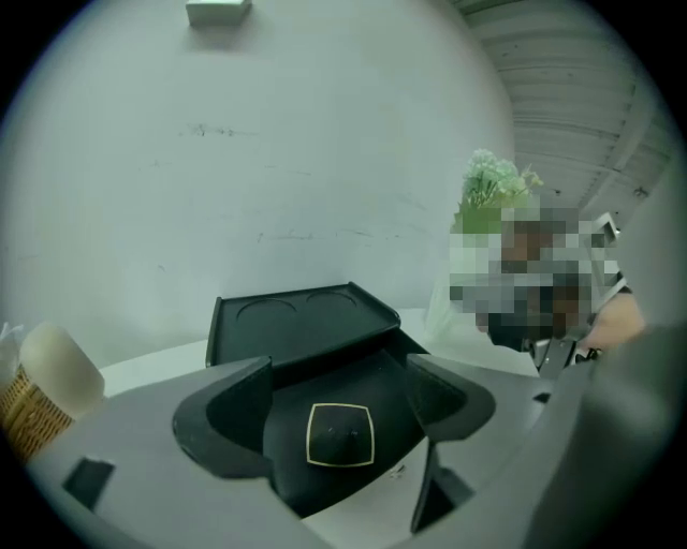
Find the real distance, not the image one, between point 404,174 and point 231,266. Approximately 39.3 cm.
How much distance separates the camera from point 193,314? Roughly 20.6 cm.
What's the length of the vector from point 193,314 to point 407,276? Estimated: 49.5 cm.
